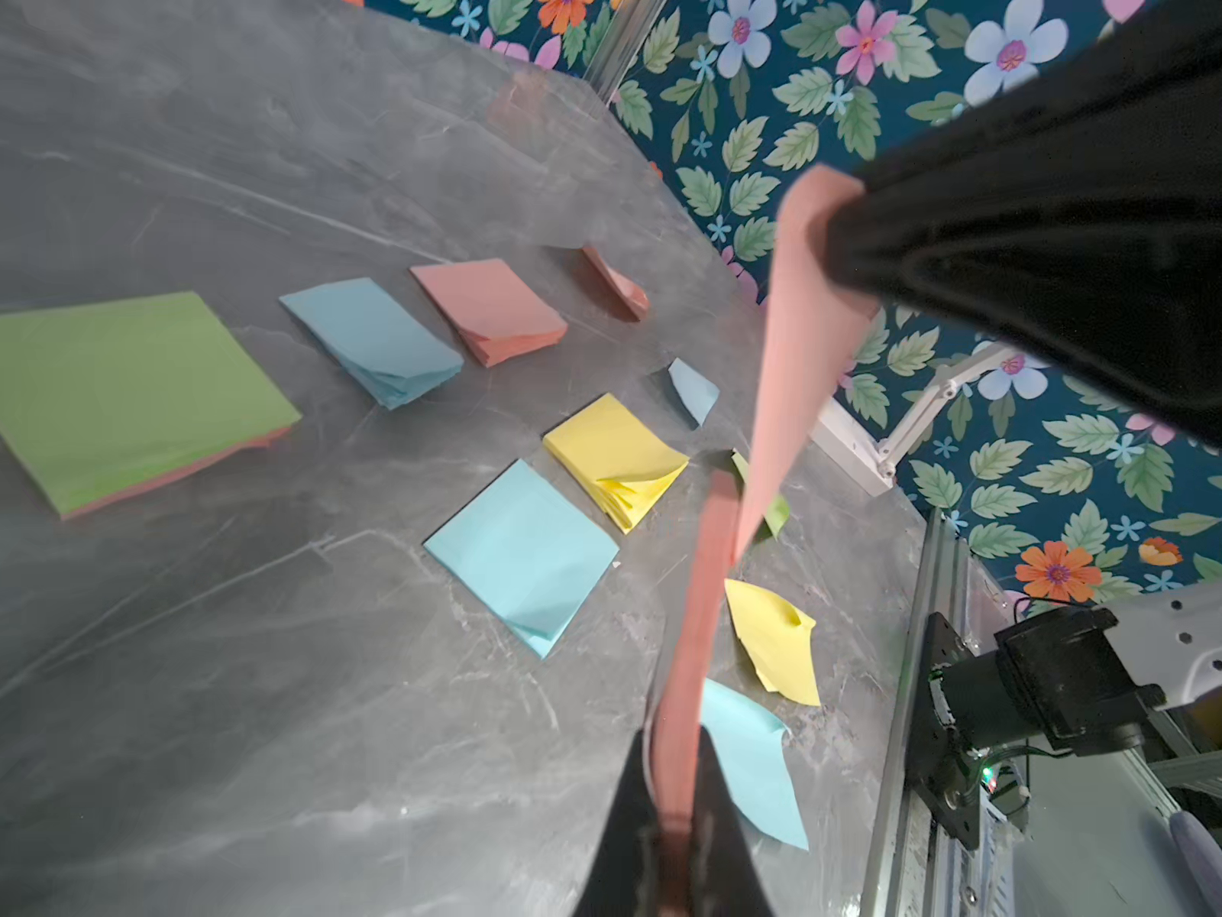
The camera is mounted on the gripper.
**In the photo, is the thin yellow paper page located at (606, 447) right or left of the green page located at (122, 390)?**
right

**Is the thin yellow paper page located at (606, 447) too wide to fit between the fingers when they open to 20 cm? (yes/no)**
No

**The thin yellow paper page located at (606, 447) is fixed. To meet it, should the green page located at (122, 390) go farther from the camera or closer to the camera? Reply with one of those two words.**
farther

